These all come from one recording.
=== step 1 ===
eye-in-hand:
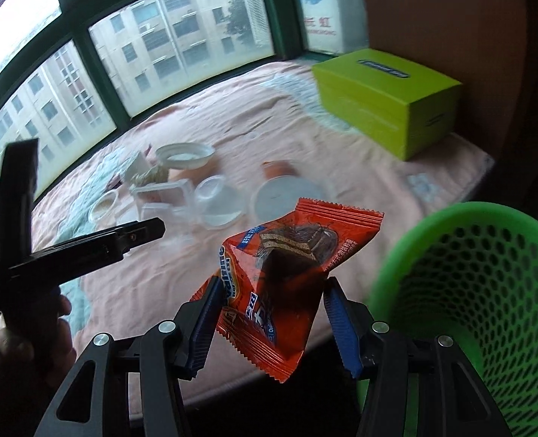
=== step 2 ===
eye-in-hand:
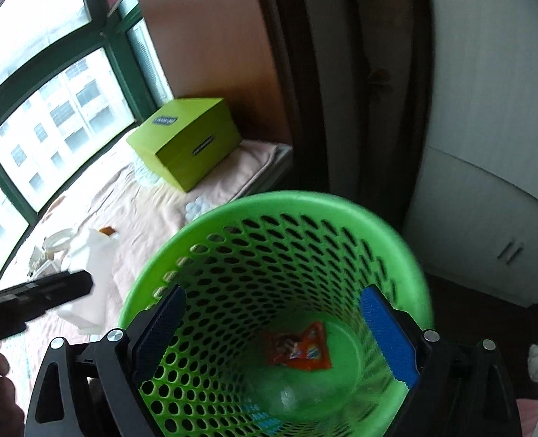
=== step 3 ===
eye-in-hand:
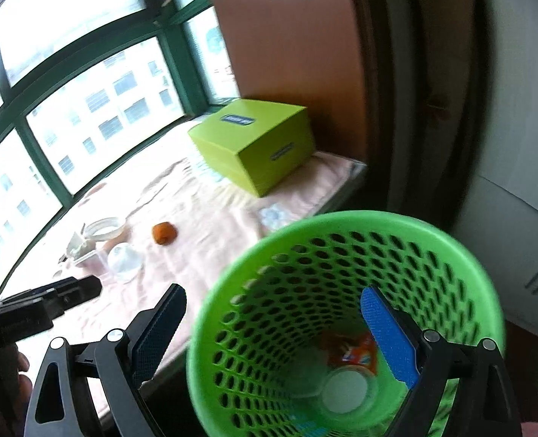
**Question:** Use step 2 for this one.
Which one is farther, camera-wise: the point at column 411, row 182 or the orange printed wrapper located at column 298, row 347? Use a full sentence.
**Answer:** Of the point at column 411, row 182 and the orange printed wrapper located at column 298, row 347, the camera is farther from the point at column 411, row 182.

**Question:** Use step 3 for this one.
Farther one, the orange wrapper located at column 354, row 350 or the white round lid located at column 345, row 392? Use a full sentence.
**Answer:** Of the orange wrapper located at column 354, row 350 and the white round lid located at column 345, row 392, the camera is farther from the orange wrapper.

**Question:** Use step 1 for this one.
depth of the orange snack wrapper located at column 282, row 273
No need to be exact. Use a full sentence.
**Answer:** The camera sees the orange snack wrapper located at column 282, row 273 at a depth of 0.11 meters.

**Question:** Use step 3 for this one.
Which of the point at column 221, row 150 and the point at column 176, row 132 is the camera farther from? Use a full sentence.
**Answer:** Of the point at column 221, row 150 and the point at column 176, row 132, the one farther from the camera is the point at column 176, row 132.

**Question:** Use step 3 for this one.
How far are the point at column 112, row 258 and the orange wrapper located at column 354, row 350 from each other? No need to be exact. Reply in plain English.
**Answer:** Straight-line distance, the point at column 112, row 258 to the orange wrapper located at column 354, row 350: 0.43 meters.

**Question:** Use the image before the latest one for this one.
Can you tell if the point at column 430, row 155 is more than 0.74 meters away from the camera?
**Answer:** no

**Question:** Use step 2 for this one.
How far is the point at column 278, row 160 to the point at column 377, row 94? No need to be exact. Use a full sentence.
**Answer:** In the real scene, the point at column 278, row 160 and the point at column 377, row 94 are separated by 0.36 meters, point to point.

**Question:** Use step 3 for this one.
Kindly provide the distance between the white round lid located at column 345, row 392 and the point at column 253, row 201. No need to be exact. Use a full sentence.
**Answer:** The real-world distance between the white round lid located at column 345, row 392 and the point at column 253, row 201 is approximately 0.33 meters.

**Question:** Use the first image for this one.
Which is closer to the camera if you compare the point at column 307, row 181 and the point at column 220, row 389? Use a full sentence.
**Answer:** The point at column 307, row 181 and the point at column 220, row 389 differ in depth, and the closer of them is the point at column 220, row 389.

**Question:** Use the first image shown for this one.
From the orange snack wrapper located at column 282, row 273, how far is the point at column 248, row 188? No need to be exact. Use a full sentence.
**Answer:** As the crow flies, the orange snack wrapper located at column 282, row 273 to the point at column 248, row 188 is 0.20 meters.

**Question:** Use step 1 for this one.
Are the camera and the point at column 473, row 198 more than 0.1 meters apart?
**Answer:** yes

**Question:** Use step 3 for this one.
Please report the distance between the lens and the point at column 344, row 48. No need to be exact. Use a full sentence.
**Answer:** Relative to the camera, the point at column 344, row 48 sits at a depth of 0.24 meters.

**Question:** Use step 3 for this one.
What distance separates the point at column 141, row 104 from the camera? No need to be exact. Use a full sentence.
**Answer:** The photo places the point at column 141, row 104 at a depth of 0.71 meters.

